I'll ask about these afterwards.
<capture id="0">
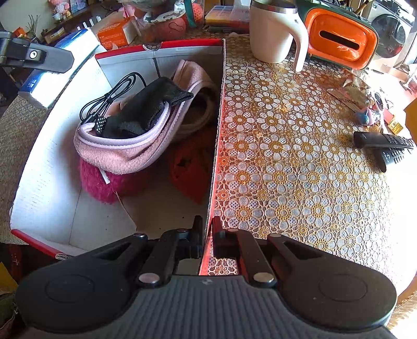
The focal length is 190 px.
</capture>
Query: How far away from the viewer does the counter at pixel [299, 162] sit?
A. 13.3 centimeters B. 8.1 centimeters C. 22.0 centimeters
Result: C
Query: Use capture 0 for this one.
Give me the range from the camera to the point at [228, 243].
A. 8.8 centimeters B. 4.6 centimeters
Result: A
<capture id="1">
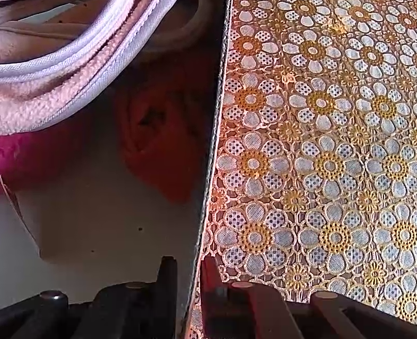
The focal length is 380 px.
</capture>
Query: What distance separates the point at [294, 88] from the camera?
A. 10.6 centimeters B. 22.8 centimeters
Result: B
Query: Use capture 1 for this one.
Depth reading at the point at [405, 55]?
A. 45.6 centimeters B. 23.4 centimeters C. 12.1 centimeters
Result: B
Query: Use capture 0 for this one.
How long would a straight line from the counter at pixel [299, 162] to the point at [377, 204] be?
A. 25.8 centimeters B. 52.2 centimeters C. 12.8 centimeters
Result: C
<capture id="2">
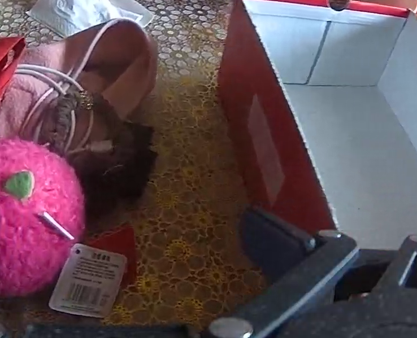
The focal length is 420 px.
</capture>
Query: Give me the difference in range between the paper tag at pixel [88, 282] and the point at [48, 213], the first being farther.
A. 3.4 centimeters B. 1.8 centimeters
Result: A
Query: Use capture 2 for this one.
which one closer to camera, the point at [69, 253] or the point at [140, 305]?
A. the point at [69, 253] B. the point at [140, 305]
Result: A
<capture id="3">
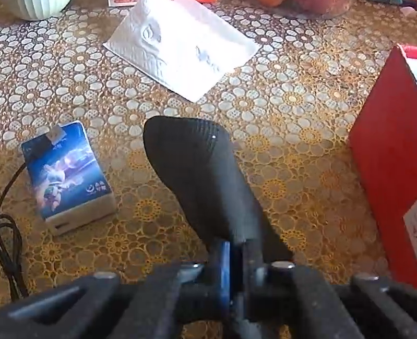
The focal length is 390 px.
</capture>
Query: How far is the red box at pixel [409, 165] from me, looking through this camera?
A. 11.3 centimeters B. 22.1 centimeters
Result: B
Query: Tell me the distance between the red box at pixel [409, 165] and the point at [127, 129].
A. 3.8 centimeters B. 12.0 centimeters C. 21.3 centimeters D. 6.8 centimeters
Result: C
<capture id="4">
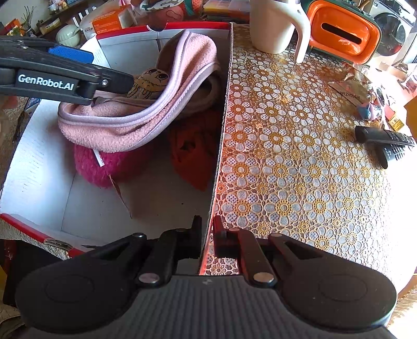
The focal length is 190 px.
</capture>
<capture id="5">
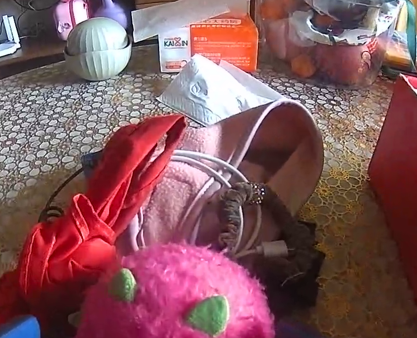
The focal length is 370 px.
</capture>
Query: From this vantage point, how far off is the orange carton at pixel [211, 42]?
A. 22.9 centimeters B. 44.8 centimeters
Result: B
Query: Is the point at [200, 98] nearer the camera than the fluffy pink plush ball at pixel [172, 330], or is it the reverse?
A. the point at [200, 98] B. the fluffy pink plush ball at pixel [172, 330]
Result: B
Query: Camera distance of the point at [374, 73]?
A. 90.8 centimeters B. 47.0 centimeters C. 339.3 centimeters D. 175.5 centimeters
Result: B
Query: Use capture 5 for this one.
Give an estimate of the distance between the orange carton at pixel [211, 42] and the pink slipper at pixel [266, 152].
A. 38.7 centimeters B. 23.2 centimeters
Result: B
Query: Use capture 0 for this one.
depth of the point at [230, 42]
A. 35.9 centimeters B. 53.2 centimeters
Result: A
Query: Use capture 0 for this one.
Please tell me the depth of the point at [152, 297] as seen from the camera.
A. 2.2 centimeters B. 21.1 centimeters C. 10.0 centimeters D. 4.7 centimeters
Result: D
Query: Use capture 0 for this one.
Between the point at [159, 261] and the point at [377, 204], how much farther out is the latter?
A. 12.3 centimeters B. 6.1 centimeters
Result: A
